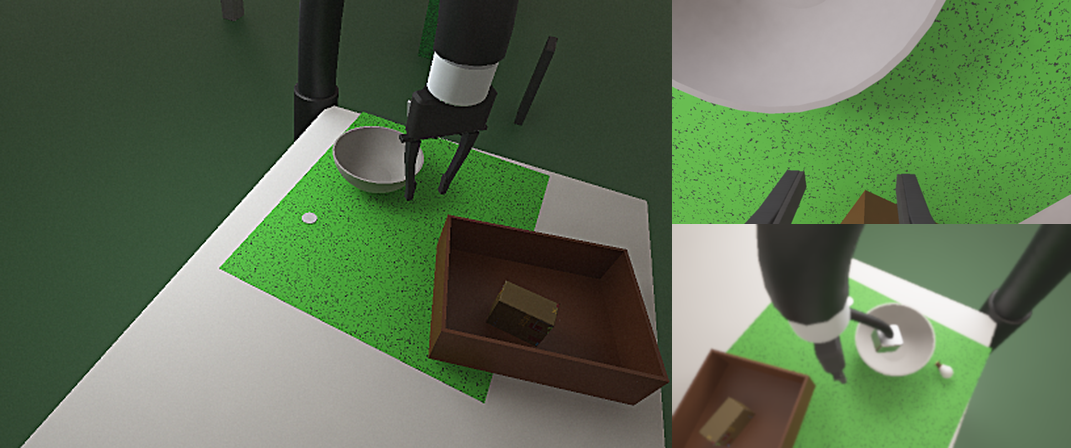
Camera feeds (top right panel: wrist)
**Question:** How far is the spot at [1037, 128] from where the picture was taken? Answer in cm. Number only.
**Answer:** 14.7

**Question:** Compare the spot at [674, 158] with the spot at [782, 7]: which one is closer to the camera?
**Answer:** spot at [782, 7]

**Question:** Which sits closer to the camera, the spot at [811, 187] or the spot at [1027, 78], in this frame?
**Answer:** spot at [1027, 78]

